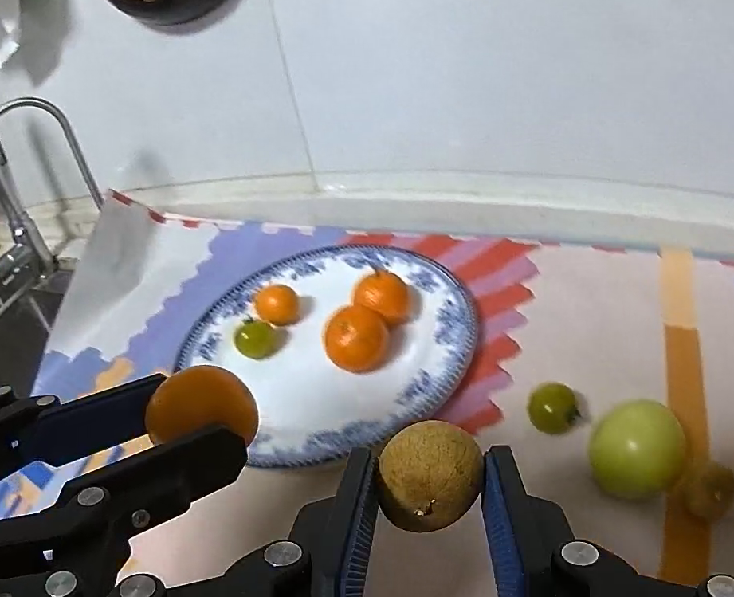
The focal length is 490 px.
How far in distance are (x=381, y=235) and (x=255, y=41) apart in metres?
0.21

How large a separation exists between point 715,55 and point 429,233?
0.901 ft

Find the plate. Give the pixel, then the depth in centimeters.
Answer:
(459, 339), 30.6 centimeters

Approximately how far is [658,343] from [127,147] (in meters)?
0.59

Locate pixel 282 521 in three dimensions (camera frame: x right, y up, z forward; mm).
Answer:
(-48, -118, 242)

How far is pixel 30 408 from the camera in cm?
13.3

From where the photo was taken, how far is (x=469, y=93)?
1.127 feet

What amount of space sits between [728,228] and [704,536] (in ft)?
0.77

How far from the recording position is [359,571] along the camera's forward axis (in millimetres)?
85

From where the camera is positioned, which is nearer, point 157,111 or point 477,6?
point 477,6

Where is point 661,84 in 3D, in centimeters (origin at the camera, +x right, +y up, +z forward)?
(19.7, 15.2, 27.1)

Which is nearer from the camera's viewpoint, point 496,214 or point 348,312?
point 348,312

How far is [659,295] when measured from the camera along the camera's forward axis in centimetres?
30.9

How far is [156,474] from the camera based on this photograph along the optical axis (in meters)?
0.12

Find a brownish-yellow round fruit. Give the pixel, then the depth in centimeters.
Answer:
(429, 475), 10.6 centimeters

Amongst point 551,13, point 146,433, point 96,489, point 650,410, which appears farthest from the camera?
point 551,13

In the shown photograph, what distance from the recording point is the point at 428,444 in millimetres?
110

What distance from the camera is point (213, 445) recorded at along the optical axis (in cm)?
12.9

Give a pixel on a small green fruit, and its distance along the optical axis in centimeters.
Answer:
(555, 409), 23.7 centimeters

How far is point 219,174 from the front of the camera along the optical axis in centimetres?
50.5
